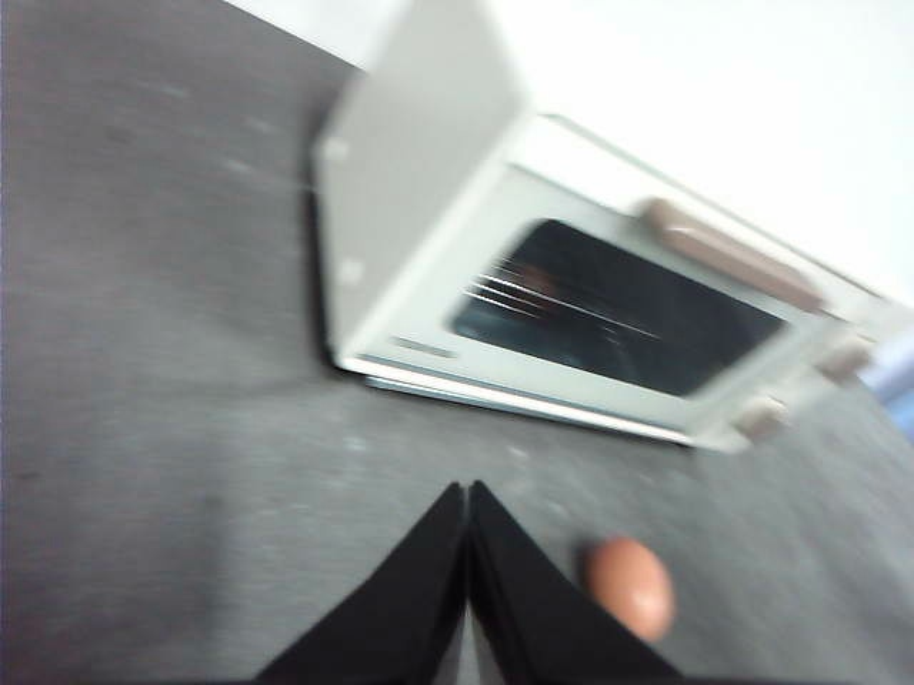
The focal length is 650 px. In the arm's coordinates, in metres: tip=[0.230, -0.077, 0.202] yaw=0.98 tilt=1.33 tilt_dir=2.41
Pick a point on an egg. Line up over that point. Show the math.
Egg: pixel (630, 584)
Going straight down, the gripper lands: below the image
Gap right in the image ≈ 0.195 m
Gap up in the image ≈ 0.132 m
Image right, in the arm's axes = (cos(yaw), sin(yaw)) = (cos(0.98), sin(0.98)) = (0.557, 0.830)
Image up, in the arm's axes = (-sin(yaw), cos(yaw)) = (-0.830, 0.557)
Move = gap right × image right + gap up × image up = 0.195 × (0.557, 0.830) + 0.132 × (-0.830, 0.557) = (-0.001, 0.235) m
New position = tip + move = (0.230, -0.077) + (-0.001, 0.235) = (0.229, 0.158) m
Length of the move = √((-0.001)² + 0.235²) = 0.235 m
Lined up to begin with (within 0.02 m)? 0.235 ≥ 0.02, so no
